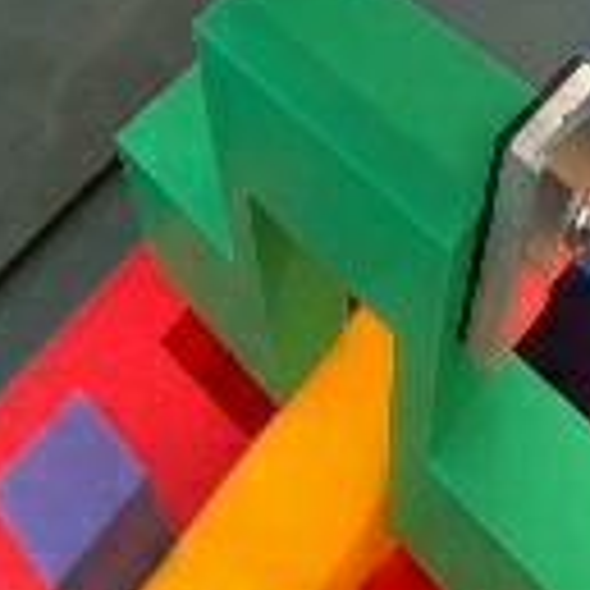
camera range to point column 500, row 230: 115 mm.
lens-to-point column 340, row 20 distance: 141 mm.
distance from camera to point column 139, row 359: 260 mm.
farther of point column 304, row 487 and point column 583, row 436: Point column 304, row 487.
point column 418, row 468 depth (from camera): 165 mm.
